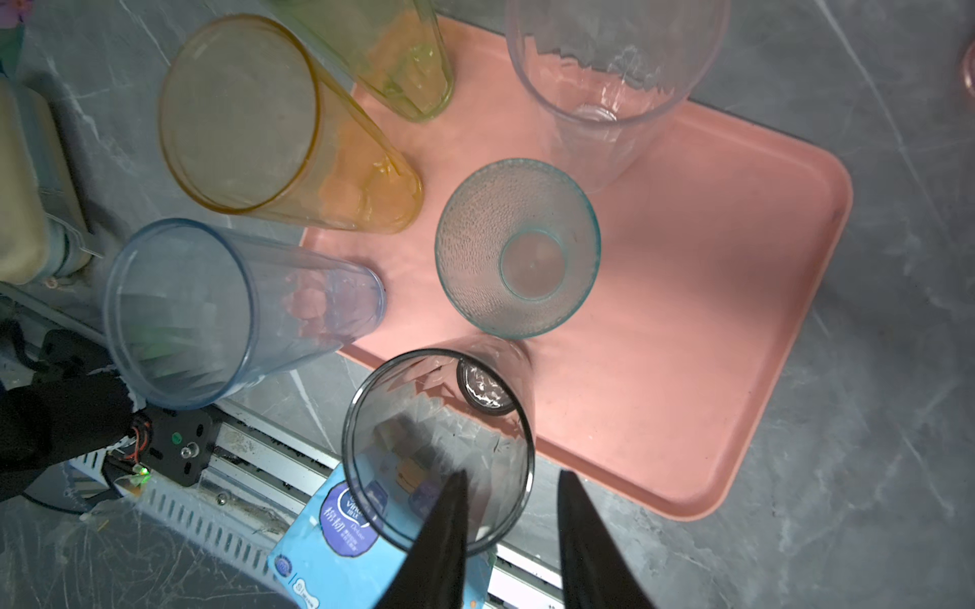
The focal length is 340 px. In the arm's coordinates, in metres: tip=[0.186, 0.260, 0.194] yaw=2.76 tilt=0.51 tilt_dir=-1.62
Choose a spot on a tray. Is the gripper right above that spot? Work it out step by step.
Tray: pixel (712, 317)
Spot straight below the gripper: (545, 363)
Error right in the image ≈ 0.124 m
Error up in the image ≈ 0.036 m
Image right, in the arm's axes = (cos(yaw), sin(yaw)) = (cos(2.76), sin(2.76)) = (-0.928, 0.372)
Image up, in the arm's axes = (-sin(yaw), cos(yaw)) = (-0.372, -0.928)
Move = error right × image right + error up × image up = 0.124 × (-0.928, 0.372) + 0.036 × (-0.372, -0.928) = (-0.128, 0.013) m
Target = tip + move = (0.186, 0.260) + (-0.128, 0.013) = (0.058, 0.273) m
Length of the move = √((-0.128)² + 0.013²) = 0.129 m
Lined up (within 0.02 m)? 0.129 ≥ 0.02, so no
